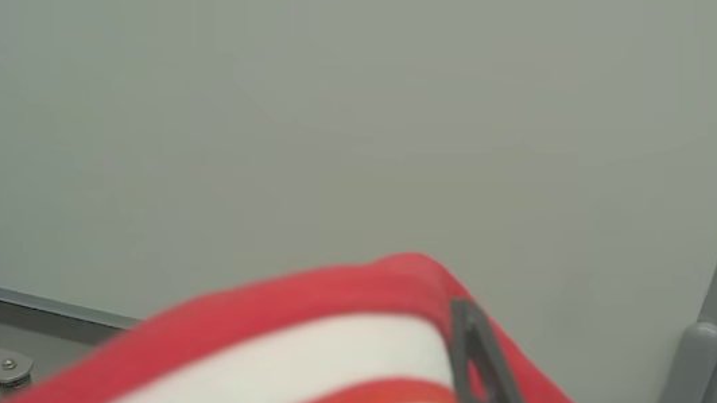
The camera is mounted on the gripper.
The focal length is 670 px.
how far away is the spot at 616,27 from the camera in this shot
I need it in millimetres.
555 mm.
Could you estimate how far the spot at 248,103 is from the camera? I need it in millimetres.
About 684 mm.
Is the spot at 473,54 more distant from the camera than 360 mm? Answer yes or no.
yes
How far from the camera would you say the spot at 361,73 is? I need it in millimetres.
I'd say 637 mm.
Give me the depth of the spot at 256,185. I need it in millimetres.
Somewhere near 719 mm.
